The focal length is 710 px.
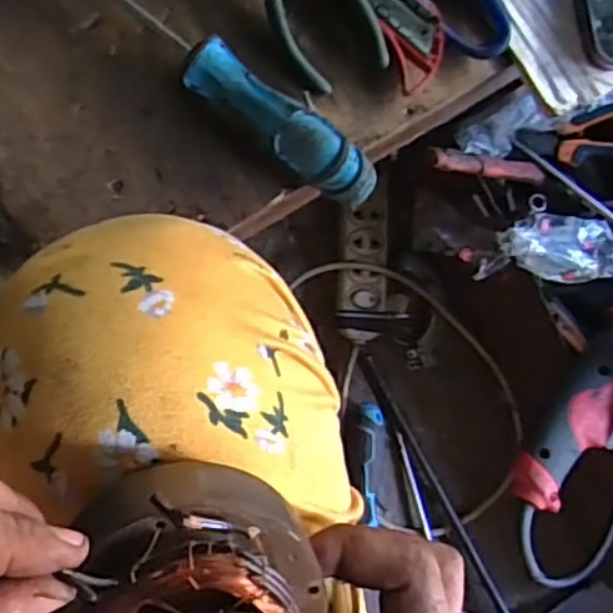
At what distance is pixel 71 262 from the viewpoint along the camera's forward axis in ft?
0.746

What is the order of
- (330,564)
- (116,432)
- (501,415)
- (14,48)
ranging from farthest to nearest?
(501,415)
(14,48)
(330,564)
(116,432)

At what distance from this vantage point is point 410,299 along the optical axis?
718 millimetres

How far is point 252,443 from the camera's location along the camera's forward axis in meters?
0.231

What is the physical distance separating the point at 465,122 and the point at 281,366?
1.343ft

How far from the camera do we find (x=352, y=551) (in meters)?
0.240

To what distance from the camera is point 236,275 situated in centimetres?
24.6

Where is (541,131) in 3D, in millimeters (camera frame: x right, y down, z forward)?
(196, -149, 624)

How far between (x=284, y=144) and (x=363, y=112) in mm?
61

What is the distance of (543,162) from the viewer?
640 mm

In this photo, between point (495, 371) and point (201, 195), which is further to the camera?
point (495, 371)

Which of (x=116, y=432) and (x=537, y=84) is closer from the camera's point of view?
(x=116, y=432)

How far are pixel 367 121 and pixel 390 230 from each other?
1.082 ft

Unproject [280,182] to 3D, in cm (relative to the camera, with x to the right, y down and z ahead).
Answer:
(-1.5, -6.5, 37.1)

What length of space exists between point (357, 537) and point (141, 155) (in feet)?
0.725

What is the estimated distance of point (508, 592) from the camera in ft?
2.365

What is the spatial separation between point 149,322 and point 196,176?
0.167 metres

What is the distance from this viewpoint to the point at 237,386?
228 mm

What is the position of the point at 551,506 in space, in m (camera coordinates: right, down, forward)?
(0.181, 0.150, 0.567)

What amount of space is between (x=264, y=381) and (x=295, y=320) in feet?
0.136

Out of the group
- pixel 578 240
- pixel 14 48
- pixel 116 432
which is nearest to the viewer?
pixel 116 432

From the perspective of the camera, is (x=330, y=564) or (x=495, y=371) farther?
(x=495, y=371)

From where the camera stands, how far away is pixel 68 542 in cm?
17.3
